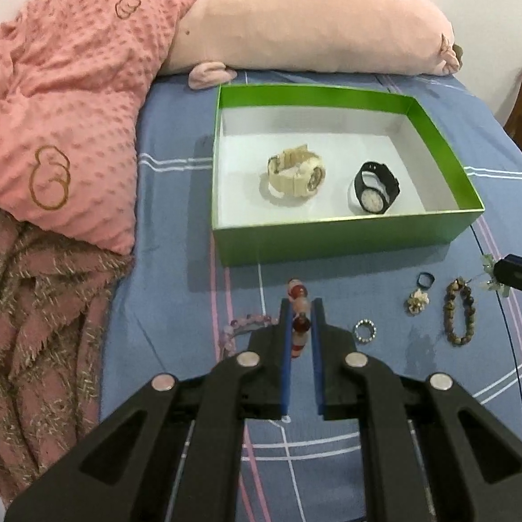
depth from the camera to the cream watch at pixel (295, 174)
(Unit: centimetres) Its depth is about 28.0 centimetres.
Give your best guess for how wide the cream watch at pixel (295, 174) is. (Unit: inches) It measures about 2.5 inches.
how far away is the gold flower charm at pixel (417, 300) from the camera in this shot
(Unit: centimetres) The camera is 25.5 centimetres from the gold flower charm at pixel (417, 300).
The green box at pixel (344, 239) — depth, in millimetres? 248 millimetres, roughly.
